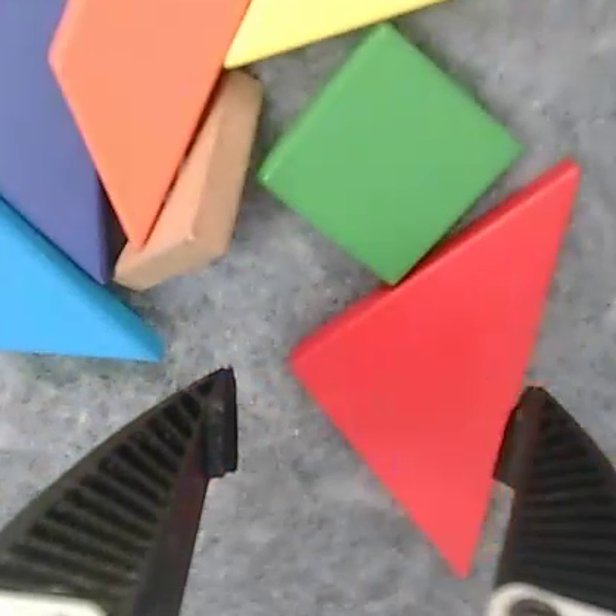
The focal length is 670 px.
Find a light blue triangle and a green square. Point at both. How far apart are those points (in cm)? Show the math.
Light blue triangle: pixel (39, 299), depth ≈ 13.2 cm
Green square: pixel (389, 149), depth ≈ 12.4 cm
Difference across the image ≈ 7.3 cm
Depth difference = 13.2 − 12.4 = 0.8 cm
Straight-line distance = √(difference across the image² + depth difference²) = √(7.3² + 0.8²) = 7.3 cm
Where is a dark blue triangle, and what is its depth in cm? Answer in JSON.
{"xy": [2, 109], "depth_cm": 12.0}
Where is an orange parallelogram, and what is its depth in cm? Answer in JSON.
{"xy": [148, 59], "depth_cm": 11.5}
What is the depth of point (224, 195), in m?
0.119
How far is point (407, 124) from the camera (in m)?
0.123
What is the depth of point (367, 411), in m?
0.148
